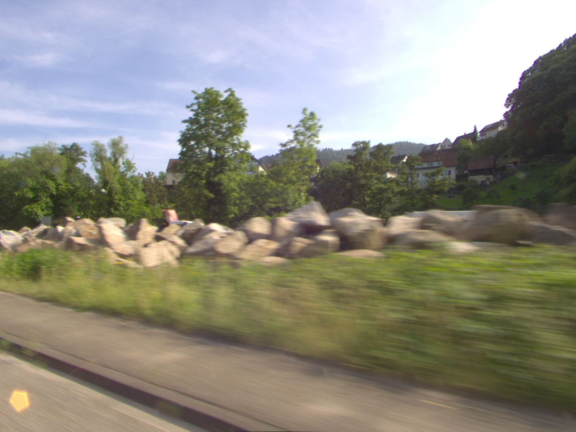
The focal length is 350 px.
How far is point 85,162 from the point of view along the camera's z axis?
4214 centimetres

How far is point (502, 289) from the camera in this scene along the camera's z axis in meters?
4.04

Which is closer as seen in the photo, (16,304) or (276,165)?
(16,304)

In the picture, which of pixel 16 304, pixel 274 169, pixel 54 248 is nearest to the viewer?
pixel 16 304

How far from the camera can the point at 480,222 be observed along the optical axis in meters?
6.85

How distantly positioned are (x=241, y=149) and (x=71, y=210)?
18.5 metres

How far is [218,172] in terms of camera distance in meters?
31.3

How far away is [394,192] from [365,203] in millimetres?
6417

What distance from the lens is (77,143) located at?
41.0 m

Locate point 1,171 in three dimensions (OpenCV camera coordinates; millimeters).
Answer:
(-34596, -5173, 41447)

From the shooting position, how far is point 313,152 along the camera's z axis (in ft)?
88.3

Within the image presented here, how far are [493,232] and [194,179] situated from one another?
95.0 ft

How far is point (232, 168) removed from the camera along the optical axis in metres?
31.6

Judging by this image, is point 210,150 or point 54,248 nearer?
point 54,248

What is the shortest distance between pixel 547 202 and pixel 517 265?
70.7m

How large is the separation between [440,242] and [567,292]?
2842 mm

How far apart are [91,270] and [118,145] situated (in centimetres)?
3551

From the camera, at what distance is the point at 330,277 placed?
5056mm

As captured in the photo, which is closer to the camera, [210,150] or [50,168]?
[210,150]

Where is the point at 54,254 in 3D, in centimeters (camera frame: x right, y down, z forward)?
(-666, 106, 982)

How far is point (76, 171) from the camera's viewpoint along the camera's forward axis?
41.3 meters

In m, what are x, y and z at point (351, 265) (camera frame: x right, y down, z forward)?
(1.02, 0.77, 5.76)

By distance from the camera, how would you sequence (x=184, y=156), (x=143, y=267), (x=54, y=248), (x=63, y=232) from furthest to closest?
(x=184, y=156) > (x=63, y=232) > (x=54, y=248) > (x=143, y=267)
